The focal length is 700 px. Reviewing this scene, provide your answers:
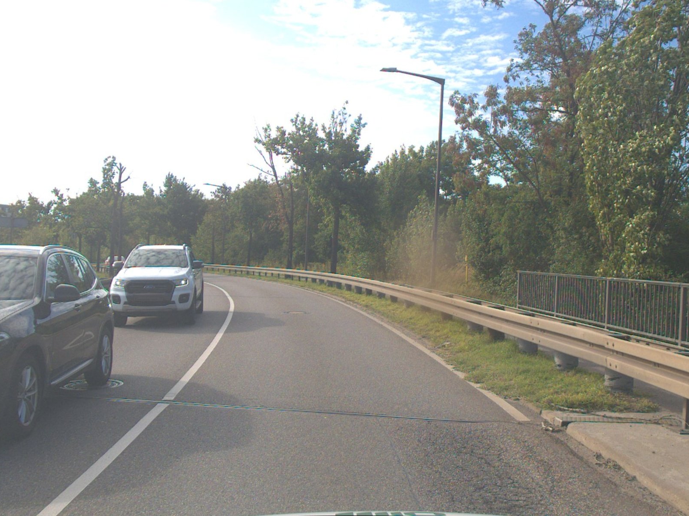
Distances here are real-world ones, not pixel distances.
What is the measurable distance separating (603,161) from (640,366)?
28.4 ft

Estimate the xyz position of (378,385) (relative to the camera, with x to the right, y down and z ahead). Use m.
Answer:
(0.41, 1.47, 8.37)

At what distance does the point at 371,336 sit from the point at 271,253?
6743cm

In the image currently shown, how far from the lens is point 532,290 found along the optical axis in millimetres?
17240

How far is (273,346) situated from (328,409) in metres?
5.14

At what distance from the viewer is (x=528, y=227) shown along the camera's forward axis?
67.5 ft

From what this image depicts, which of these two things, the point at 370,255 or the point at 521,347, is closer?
the point at 521,347

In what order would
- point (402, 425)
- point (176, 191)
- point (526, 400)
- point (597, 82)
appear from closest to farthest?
point (402, 425) < point (526, 400) < point (597, 82) < point (176, 191)

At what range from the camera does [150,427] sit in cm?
642

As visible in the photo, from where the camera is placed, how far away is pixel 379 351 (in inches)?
437

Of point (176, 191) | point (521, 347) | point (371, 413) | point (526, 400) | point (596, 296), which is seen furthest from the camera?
point (176, 191)

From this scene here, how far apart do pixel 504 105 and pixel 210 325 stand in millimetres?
8702

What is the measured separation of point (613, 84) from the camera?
1259 centimetres

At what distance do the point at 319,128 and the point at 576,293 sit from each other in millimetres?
20898

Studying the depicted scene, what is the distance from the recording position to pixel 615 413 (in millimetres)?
6410

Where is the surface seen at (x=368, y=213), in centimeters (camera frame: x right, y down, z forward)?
(116, -204, 3289)

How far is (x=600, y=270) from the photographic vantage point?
14.2 metres

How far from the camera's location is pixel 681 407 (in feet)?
20.2

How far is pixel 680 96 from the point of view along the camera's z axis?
1275 cm

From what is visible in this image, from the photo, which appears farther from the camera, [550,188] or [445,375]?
[550,188]

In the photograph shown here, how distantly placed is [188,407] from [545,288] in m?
11.1

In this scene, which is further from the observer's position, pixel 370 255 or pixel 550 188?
pixel 370 255

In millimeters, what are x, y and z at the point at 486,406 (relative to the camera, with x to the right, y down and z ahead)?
(1460, 1450, 7124)
